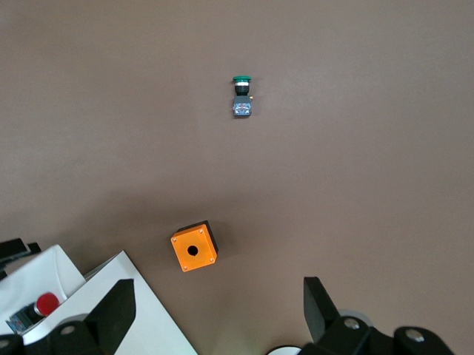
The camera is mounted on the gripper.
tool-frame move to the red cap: Left by 28.5 cm; down by 16.7 cm; forward by 26.7 cm
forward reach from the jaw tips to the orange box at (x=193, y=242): 41.7 cm
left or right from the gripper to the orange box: Left
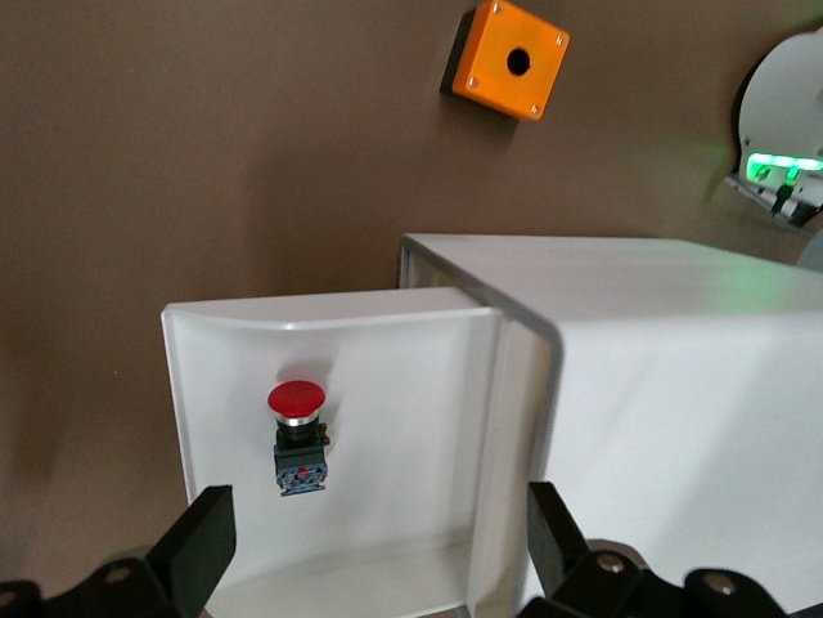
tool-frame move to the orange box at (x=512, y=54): Right by 9.7 cm; up by 24.6 cm; forward by 28.7 cm
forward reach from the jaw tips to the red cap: 17.9 cm
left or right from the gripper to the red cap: Left
